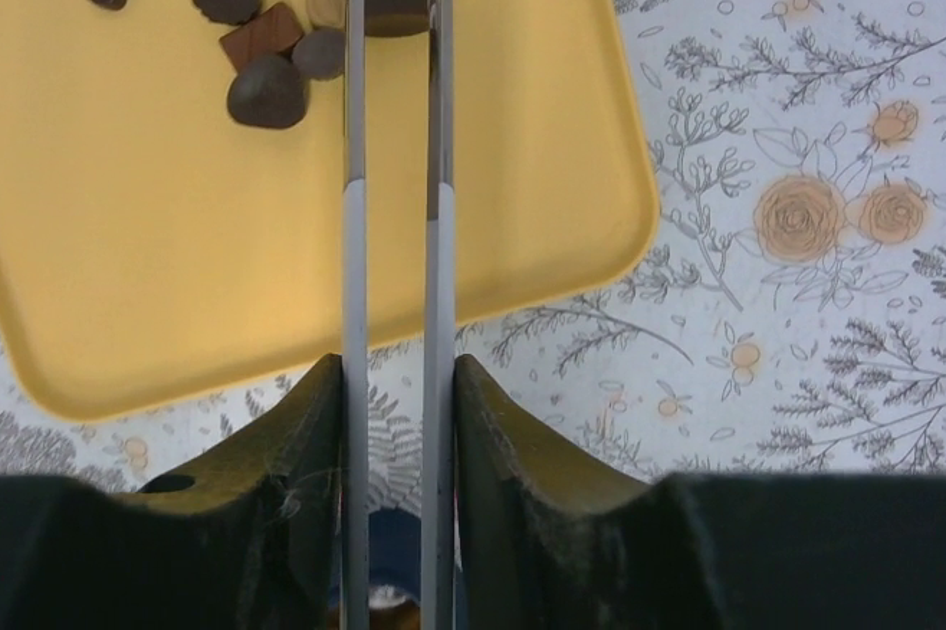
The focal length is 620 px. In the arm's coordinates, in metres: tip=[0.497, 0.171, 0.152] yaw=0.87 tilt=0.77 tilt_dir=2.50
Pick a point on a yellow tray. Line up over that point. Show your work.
Yellow tray: pixel (147, 227)
Spot straight below the gripper: (419, 299)
Error right in the picture: about -0.128 m
Error up in the picture: about 0.034 m
Picture right, in the arm's axes = (cos(yaw), sin(yaw)) = (cos(0.87), sin(0.87)) = (0.645, 0.764)
Picture up, in the arm's axes = (-sin(yaw), cos(yaw)) = (-0.764, 0.645)
Move = error right * picture right + error up * picture up = -0.128 * (0.645, 0.764) + 0.034 * (-0.764, 0.645) = (-0.109, -0.076) m
Target = tip + move = (0.497, 0.171) + (-0.109, -0.076) = (0.388, 0.095) m
Length of the move = sqrt((-0.109)^2 + (-0.076)^2) = 0.133 m
Lined up before the move (within 0.02 m)? 0.133 >= 0.02, so no
